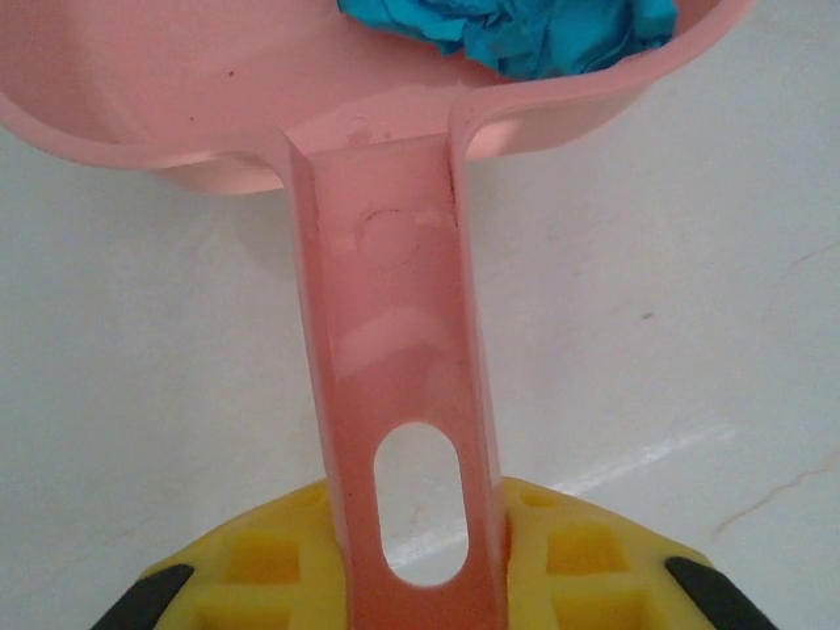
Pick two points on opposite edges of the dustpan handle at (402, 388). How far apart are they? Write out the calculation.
Actual size: about 2.5 cm
Edge pixels: (316, 400), (485, 377)
Size in pixels = sqrt((485 - 316)^2 + (400 - 377)^2) = 171 px
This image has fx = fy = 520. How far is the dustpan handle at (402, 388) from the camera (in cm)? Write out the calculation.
Depth = focal length * actual size / size in pixels = 520 * 2.5 / 171 = 7.6 cm
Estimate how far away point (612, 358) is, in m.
0.179
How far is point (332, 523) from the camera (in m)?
0.074
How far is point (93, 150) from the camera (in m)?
0.074
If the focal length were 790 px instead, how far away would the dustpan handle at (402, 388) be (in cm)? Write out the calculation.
Depth = focal length * actual size / size in pixels = 790 * 2.5 / 171 = 11.5 cm
